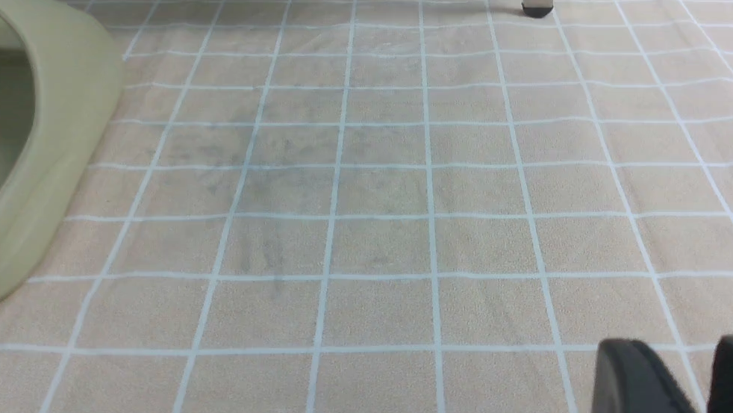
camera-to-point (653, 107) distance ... 42.2 cm
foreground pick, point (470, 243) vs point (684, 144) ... point (470, 243)
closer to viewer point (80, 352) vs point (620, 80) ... point (80, 352)
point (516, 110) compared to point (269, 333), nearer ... point (269, 333)
